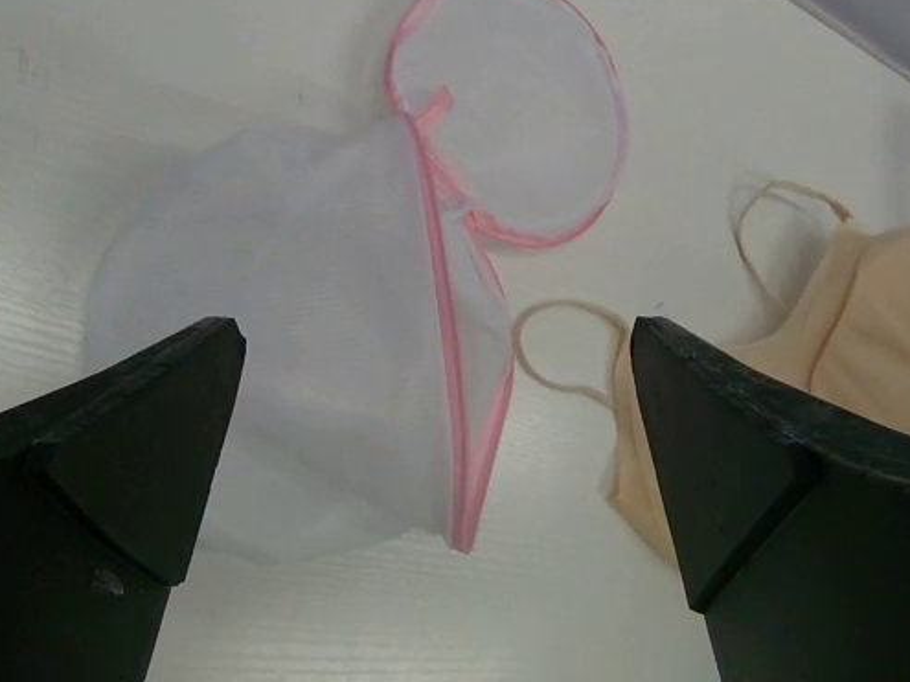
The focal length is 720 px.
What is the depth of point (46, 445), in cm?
8.3
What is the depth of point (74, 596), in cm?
8.8
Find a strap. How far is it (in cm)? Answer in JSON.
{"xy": [839, 208], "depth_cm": 55.3}
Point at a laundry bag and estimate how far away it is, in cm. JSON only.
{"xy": [341, 250], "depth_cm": 27.7}
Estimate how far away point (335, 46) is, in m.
0.374
